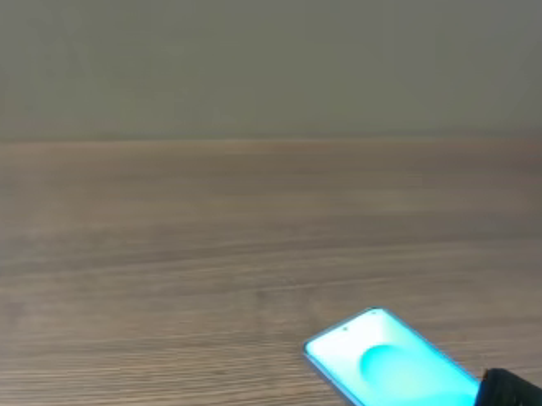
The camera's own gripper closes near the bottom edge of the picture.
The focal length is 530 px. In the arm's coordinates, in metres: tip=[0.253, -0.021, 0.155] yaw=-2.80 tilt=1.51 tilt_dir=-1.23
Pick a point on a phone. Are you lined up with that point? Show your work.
Phone: pixel (401, 382)
Where the gripper would land if it went straight down: below the image
Offset right in the image ≈ 0.105 m
Offset up in the image ≈ 0.149 m
Image right, in the arm's axes = (cos(yaw), sin(yaw)) = (cos(-2.80), sin(-2.80)) = (-0.942, -0.335)
Image up, in the arm's axes = (-sin(yaw), cos(yaw)) = (0.335, -0.942)
Move = offset right * image right + offset up * image up = 0.105 * (-0.942, -0.335) + 0.149 * (0.335, -0.942) = (-0.049, -0.176) m
Goal = tip + move = (0.253, -0.021) + (-0.049, -0.176) = (0.204, -0.197) m
Length of the move = sqrt((-0.049)^2 + (-0.176)^2) = 0.183 m
Lined up (within 0.02 m)? 0.183 >= 0.02, so no
